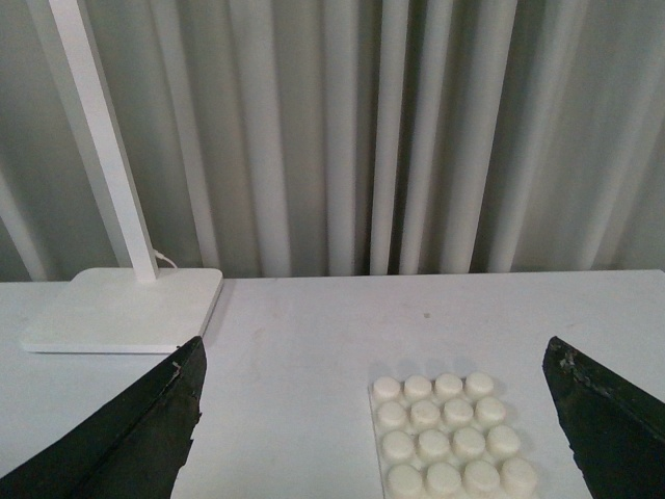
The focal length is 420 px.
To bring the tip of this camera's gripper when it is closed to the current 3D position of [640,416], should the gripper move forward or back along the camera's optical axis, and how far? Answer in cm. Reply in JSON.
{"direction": "back", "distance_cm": 2.8}

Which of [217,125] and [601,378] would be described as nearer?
[601,378]

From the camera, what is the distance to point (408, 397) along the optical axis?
0.424 meters

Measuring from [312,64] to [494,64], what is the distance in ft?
0.713

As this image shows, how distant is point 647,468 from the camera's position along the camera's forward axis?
71 mm

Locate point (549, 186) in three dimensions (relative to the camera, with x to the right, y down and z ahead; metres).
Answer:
(0.318, -0.100, 0.605)

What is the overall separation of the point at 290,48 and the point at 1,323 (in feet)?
1.661

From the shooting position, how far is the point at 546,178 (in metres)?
0.596

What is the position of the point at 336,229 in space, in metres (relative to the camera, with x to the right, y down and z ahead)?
(0.005, -0.038, 0.617)

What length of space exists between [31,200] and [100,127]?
0.852ft

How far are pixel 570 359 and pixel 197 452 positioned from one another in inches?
14.37

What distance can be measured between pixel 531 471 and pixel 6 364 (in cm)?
54.7

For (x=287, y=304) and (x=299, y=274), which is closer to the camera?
(x=287, y=304)

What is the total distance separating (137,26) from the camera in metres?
0.487

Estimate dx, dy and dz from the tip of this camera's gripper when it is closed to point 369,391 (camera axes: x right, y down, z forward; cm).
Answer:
(3.0, 12.1, 33.3)

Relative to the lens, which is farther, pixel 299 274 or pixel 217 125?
pixel 299 274

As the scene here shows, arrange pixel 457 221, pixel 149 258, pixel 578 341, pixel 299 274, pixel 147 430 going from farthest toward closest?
pixel 299 274 > pixel 457 221 > pixel 149 258 > pixel 578 341 > pixel 147 430

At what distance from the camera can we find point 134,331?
0.480 m

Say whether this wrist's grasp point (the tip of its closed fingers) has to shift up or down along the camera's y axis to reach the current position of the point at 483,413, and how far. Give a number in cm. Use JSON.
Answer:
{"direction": "down", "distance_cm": 13.2}

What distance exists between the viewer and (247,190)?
60.2 centimetres

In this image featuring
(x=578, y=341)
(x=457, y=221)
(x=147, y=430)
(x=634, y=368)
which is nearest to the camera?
(x=147, y=430)

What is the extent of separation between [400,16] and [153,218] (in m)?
0.434

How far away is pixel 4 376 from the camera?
1.451 feet

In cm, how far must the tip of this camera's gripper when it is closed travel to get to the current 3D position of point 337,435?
32.2

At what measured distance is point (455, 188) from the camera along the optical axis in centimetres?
57.3

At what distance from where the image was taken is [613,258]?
0.685 metres

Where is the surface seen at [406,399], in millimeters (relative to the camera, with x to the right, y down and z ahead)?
(76, 150, 426)
